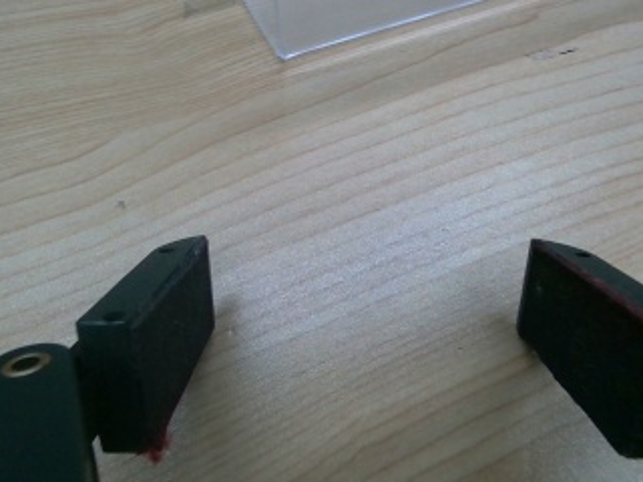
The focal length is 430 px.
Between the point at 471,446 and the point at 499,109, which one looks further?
the point at 499,109

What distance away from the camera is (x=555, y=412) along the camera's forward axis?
0.09 metres

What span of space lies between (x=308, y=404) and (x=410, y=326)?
0.098 feet

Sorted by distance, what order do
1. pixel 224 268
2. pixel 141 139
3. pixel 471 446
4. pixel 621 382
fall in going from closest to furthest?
1. pixel 621 382
2. pixel 471 446
3. pixel 224 268
4. pixel 141 139

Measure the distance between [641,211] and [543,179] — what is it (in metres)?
0.03

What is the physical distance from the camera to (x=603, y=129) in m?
0.13

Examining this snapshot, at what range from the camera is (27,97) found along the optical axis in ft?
0.46

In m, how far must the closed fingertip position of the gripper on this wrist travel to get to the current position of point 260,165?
0.04

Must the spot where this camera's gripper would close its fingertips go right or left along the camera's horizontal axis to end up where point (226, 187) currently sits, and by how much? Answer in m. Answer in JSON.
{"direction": "left", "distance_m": 0.037}

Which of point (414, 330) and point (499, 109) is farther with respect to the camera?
point (499, 109)

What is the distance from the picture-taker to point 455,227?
0.382 ft

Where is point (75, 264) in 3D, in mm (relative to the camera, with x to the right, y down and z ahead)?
(-64, 6, 112)

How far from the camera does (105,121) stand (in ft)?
0.45

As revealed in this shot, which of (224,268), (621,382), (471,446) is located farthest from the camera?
(224,268)

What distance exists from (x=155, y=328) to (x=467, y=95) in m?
0.12

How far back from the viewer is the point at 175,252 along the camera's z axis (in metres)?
0.08

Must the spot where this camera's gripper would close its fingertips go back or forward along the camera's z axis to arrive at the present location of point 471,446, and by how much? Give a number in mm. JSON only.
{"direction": "back", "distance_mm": 22}

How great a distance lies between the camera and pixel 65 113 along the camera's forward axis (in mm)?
137

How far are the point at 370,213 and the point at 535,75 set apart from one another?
80 millimetres

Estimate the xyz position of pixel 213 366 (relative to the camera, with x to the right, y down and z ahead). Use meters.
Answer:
(-0.025, 0.029, 0.099)

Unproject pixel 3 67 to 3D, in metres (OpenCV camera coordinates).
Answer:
(-0.109, -0.059, 0.148)

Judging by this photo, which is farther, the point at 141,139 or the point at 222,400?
the point at 141,139

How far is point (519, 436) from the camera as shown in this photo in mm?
91

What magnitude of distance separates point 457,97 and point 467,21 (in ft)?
0.13

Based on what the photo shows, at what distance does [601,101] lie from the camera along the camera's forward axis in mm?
139

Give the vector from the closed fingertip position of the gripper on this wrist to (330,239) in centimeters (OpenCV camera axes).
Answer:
(-0.8, -0.6, 0.3)
